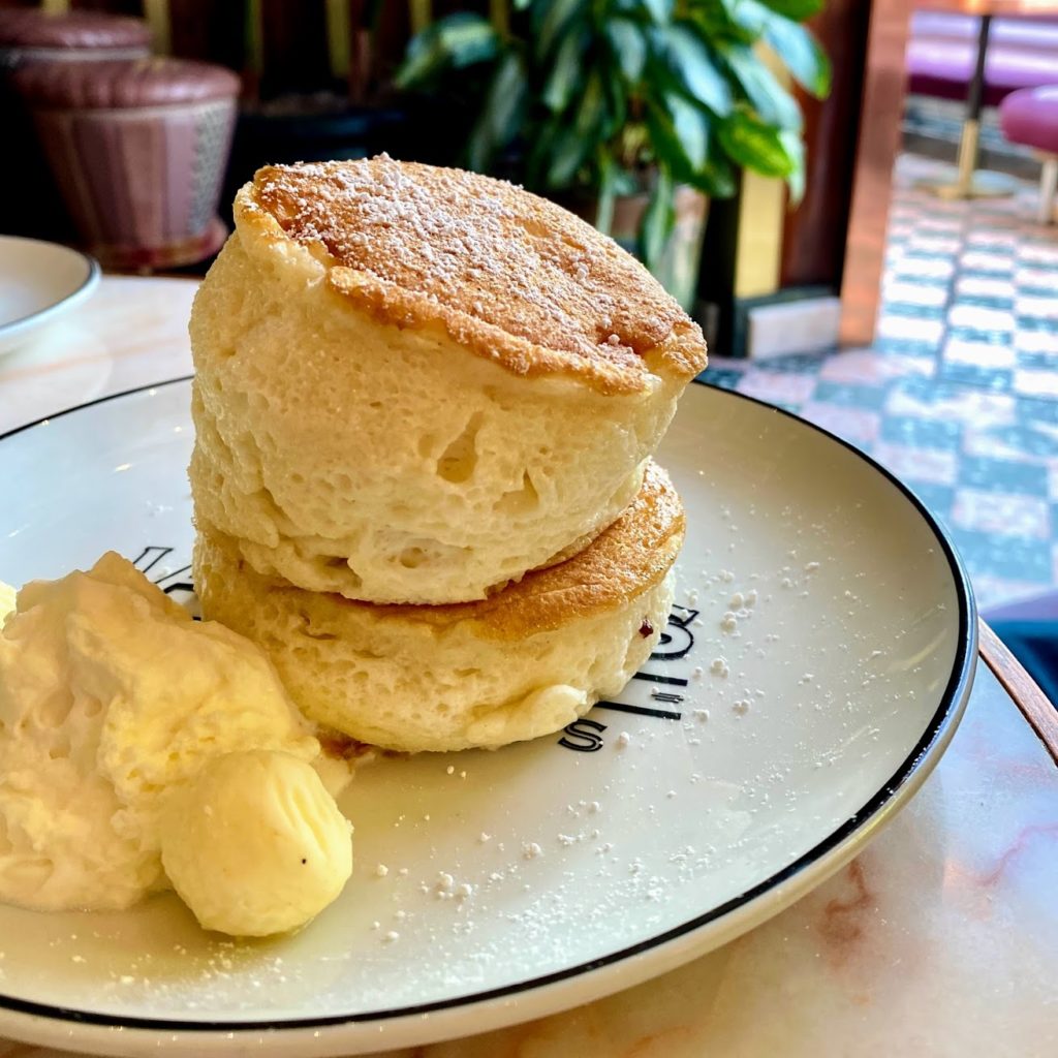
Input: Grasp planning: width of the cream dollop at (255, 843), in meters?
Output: 0.033 m
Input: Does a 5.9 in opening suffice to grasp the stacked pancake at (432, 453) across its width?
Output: Yes
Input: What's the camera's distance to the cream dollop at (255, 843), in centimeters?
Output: 30.3 cm
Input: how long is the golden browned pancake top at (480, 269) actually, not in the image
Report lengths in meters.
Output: 0.092 m
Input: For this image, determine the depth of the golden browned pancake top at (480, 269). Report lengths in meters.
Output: 0.331 m
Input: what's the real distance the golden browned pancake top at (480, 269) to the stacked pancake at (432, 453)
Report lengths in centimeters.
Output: 3.9 cm
